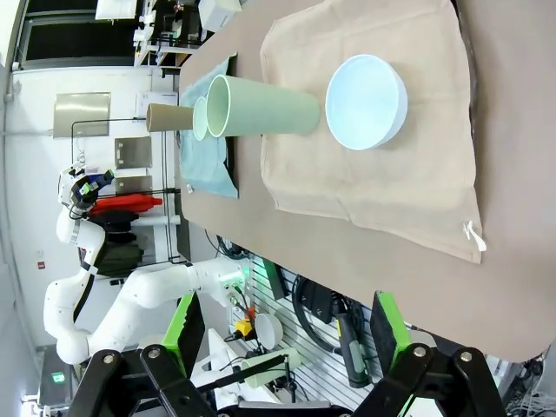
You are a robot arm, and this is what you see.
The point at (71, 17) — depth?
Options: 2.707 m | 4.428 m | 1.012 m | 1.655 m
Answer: 2.707 m
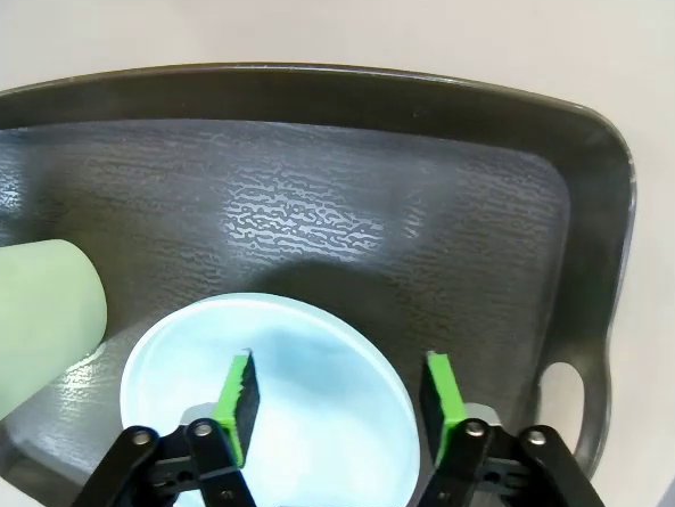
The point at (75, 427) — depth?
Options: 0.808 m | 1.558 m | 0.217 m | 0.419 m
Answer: 0.217 m
